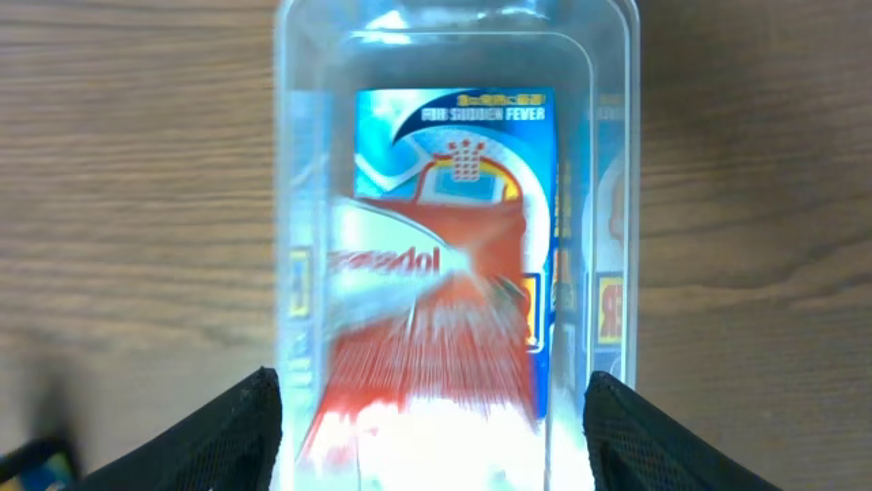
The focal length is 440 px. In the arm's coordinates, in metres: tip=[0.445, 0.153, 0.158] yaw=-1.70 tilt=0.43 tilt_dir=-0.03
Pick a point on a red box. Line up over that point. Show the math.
Red box: at (424, 343)
Going straight down, the gripper lands at: (443, 313)
Error right in the image ≈ -0.010 m
Error up in the image ≈ -0.014 m
Image right, in the arm's axes = (cos(yaw), sin(yaw)) = (cos(-1.70), sin(-1.70)) = (-0.129, -0.992)
Image up, in the arm's axes = (-sin(yaw), cos(yaw)) = (0.992, -0.129)
Move = error right × image right + error up × image up = -0.010 × (-0.129, -0.992) + (-0.014) × (0.992, -0.129) = (-0.013, 0.012) m
Goal = tip + move = (0.445, 0.153) + (-0.013, 0.012) = (0.432, 0.165) m
Length of the move = √((-0.013)² + 0.012²) = 0.018 m
Lined up to begin with (within 0.02 m)? 0.018 < 0.02, so yes
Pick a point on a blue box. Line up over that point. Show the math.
Blue box: at (457, 130)
Going straight down, the gripper lands at: (443, 313)
Error right in the image ≈ 0.006 m
Error up in the image ≈ 0.092 m
Image right, in the arm's axes = (cos(yaw), sin(yaw)) = (cos(-1.70), sin(-1.70)) = (-0.129, -0.992)
Image up, in the arm's axes = (-sin(yaw), cos(yaw)) = (0.992, -0.129)
Move = error right × image right + error up × image up = 0.006 × (-0.129, -0.992) + 0.092 × (0.992, -0.129) = (0.090, -0.018) m
Goal = tip + move = (0.445, 0.153) + (0.090, -0.018) = (0.535, 0.135) m
Length of the move = √(0.090² + (-0.018)²) = 0.092 m
Lined up to begin with (within 0.02 m)? 0.092 ≥ 0.02, so no
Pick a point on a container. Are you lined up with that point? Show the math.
Container: at (606, 164)
Going straight down, the gripper lands at: (443, 313)
Error right in the image ≈ 0.093 m
Error up in the image ≈ 0.082 m
Image right, in the arm's axes = (cos(yaw), sin(yaw)) = (cos(-1.70), sin(-1.70)) = (-0.129, -0.992)
Image up, in the arm's axes = (-sin(yaw), cos(yaw)) = (0.992, -0.129)
Move = error right × image right + error up × image up = 0.093 × (-0.129, -0.992) + 0.082 × (0.992, -0.129) = (0.069, -0.103) m
Goal = tip + move = (0.445, 0.153) + (0.069, -0.103) = (0.514, 0.050) m
Length of the move = √(0.069² + (-0.103)²) = 0.124 m
Lined up (within 0.02 m)? 0.124 ≥ 0.02, so no
